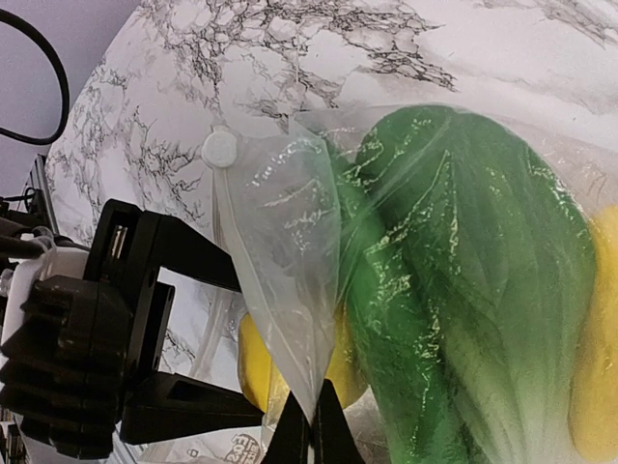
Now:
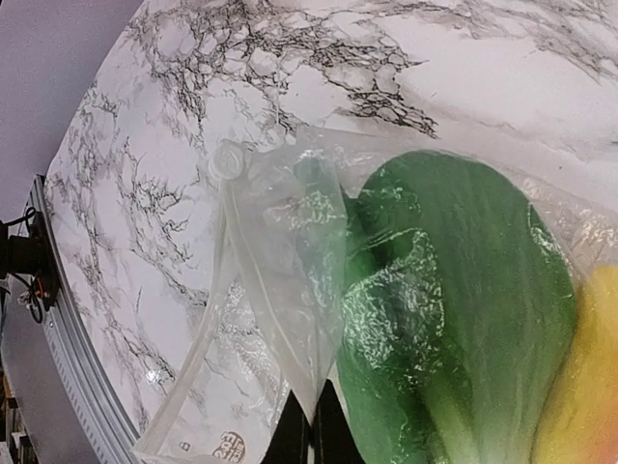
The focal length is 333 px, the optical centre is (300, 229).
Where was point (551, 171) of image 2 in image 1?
[566, 122]
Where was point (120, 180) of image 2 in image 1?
[128, 147]
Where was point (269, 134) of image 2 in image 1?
[289, 92]
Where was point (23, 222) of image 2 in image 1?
[22, 201]
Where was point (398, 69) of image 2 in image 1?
[416, 32]
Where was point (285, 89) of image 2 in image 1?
[304, 51]
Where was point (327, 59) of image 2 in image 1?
[347, 24]
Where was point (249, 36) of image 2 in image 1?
[267, 7]
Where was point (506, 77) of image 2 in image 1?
[518, 40]
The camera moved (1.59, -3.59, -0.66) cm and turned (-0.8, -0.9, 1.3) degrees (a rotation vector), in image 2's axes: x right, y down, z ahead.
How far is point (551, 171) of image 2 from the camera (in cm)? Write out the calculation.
In image 1: (566, 122)
Lens distortion: too large to triangulate
Estimated depth ≈ 14.9 cm
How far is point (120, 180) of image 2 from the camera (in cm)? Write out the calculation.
In image 1: (128, 147)
Lens distortion: too large to triangulate
Estimated depth ≈ 34.5 cm
